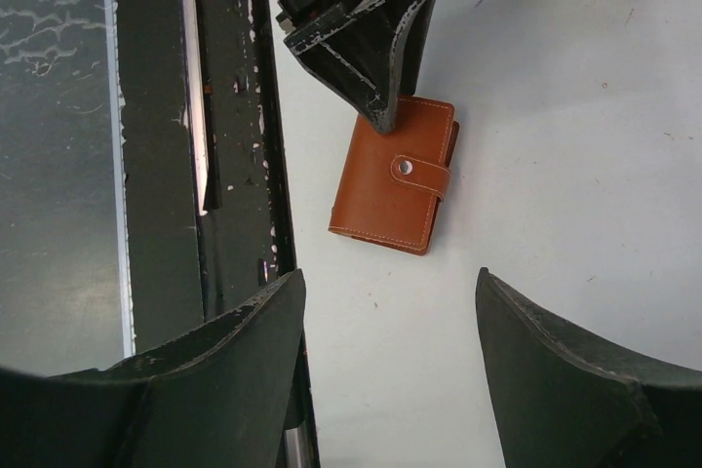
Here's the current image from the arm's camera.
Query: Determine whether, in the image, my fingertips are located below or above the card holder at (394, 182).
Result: below
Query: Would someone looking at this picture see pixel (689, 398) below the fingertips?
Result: yes
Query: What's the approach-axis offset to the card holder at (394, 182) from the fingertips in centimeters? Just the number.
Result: 12.8
